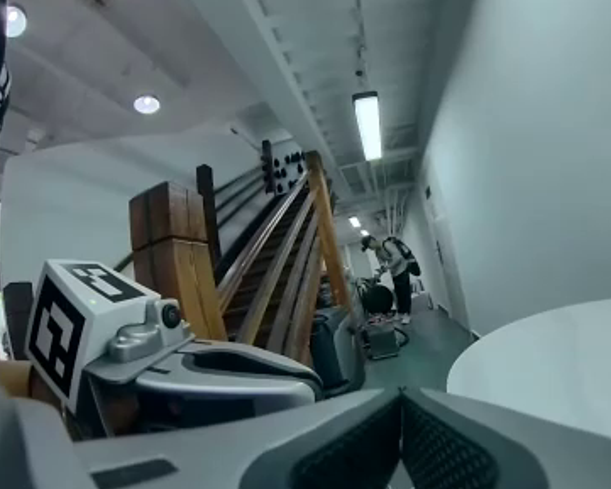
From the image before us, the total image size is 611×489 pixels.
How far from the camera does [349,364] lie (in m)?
1.939

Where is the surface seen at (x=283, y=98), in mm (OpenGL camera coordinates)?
(-225, 1104, -1932)

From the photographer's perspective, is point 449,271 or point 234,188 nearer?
point 449,271

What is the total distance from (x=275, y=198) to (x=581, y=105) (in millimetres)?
4700

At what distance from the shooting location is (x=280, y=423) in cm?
7.3

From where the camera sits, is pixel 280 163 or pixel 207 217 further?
pixel 280 163

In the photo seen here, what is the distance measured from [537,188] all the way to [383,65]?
1688mm

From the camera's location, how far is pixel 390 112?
2493mm

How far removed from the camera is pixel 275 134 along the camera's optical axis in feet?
19.464

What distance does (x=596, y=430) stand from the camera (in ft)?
0.315

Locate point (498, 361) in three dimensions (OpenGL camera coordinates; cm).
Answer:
(30.7, -20.1, -31.6)

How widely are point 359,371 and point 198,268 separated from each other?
5.911ft

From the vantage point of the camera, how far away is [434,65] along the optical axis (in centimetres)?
166.6

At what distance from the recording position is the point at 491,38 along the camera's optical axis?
2.607 ft

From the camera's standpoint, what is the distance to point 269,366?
0.600 feet

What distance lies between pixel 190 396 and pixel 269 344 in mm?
1062

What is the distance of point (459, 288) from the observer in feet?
7.902

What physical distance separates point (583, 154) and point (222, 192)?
3.791 meters

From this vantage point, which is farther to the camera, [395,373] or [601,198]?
[395,373]

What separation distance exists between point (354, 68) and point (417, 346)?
2.798 m

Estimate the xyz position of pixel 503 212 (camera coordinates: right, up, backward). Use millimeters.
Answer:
(1048, 199, -1103)

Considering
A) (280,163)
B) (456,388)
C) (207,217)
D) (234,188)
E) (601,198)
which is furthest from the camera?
(280,163)

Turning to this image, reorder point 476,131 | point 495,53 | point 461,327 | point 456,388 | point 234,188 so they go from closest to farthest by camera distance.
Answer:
point 456,388
point 495,53
point 476,131
point 461,327
point 234,188
